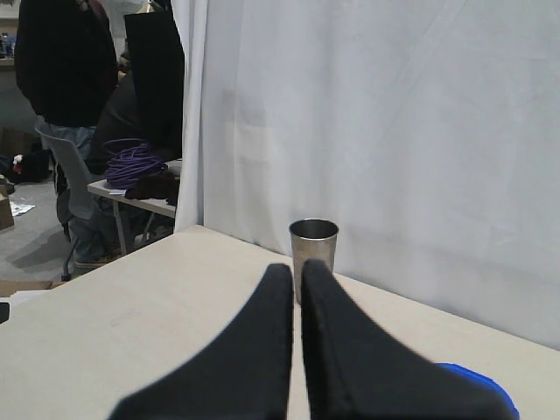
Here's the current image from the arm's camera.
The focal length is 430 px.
> Please determine whether the surface at (153, 377) is closer to the camera than the steel cup at (313, 248). Write 1 for yes and 0 for no.
1
> Is the surface at (339, 328) more in the foreground than the surface at (110, 297)? Write 1 for yes and 0 for no.
1
> Is the surface at (381, 377) more than 3 centimeters from where the picture was taken? Write 1 for yes and 0 for no.
1
